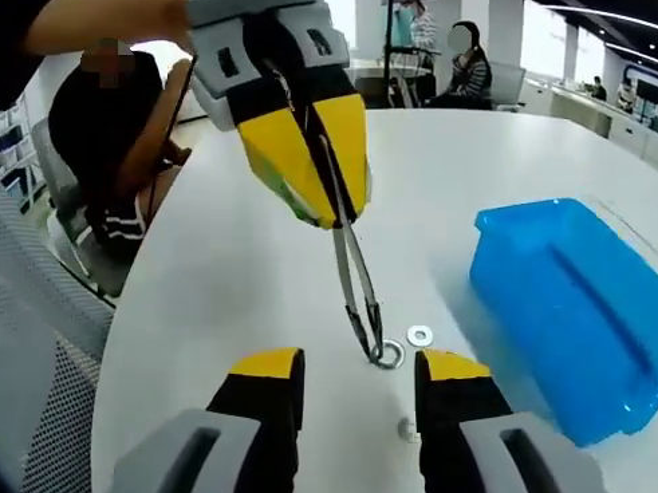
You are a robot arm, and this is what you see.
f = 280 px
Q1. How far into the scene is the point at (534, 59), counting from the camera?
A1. It's about 3101 millimetres away.

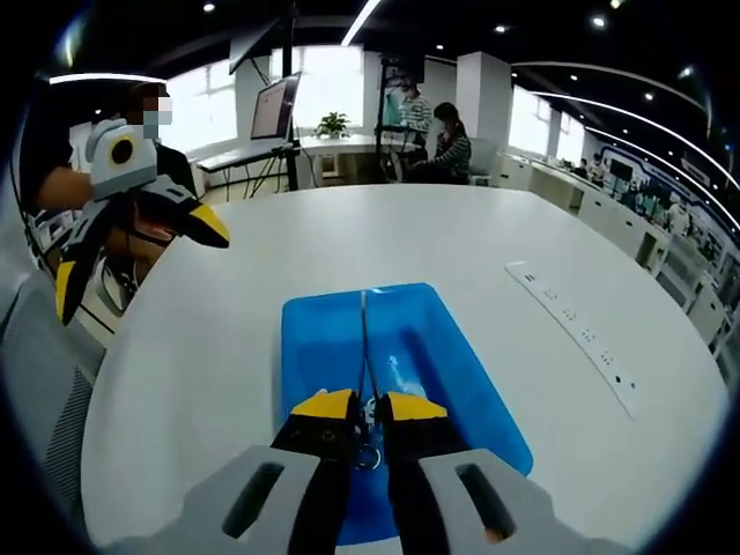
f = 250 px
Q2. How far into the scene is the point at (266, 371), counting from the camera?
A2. It's about 184 millimetres away.

